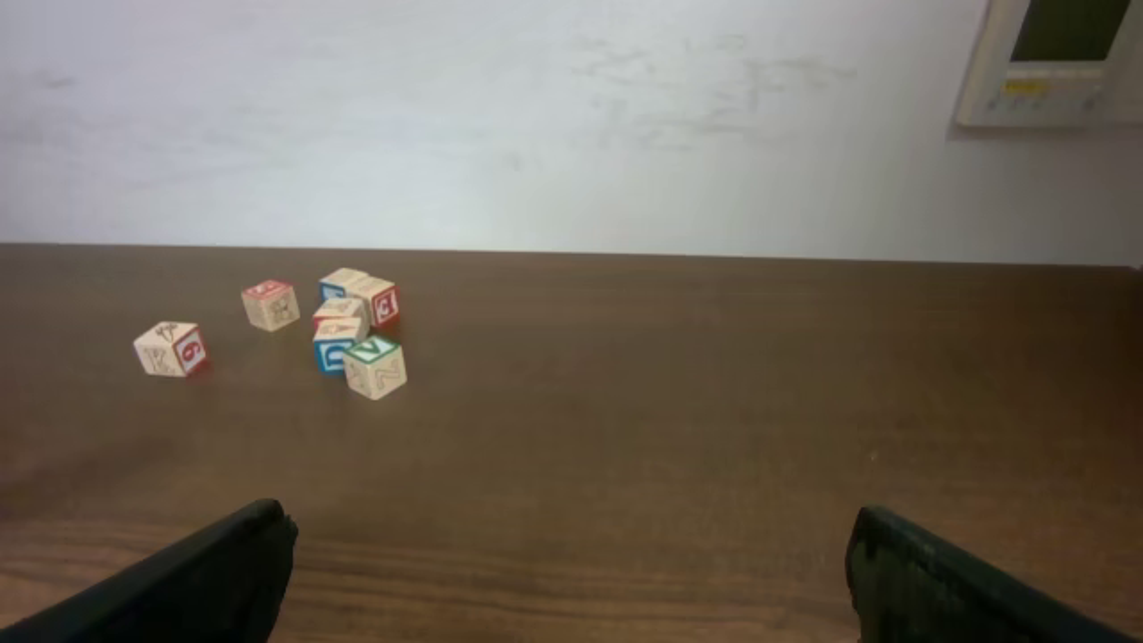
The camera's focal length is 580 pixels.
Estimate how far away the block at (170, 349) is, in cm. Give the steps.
True size ~ 4.0 cm
Edge pixels: (170, 322), (170, 375)
Apparent size = 375 - 322 = 53 px
Distance = focal length * true size / apparent size = 580 * 4.0 / 53 = 43.8 cm
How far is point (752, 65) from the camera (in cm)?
53.2
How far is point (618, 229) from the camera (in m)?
0.62
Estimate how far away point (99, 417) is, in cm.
38.9
